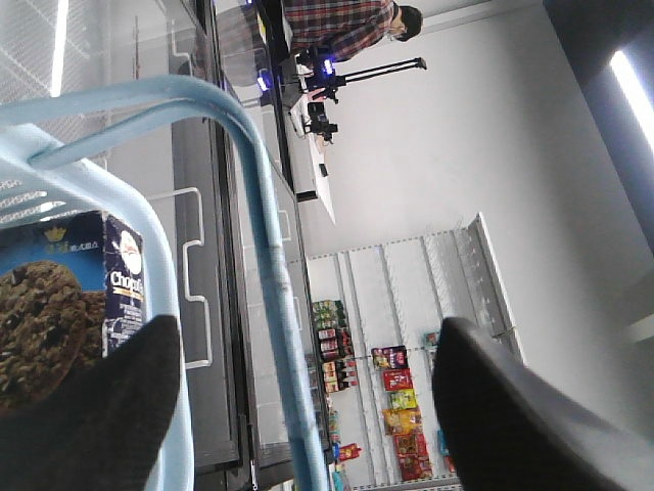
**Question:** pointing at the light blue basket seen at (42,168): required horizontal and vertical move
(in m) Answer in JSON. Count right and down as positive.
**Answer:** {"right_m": -0.123, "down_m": -0.010}

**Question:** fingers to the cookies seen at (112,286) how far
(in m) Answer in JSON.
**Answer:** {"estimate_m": 0.157}

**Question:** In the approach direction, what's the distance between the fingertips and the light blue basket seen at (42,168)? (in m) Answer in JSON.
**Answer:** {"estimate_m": 0.127}

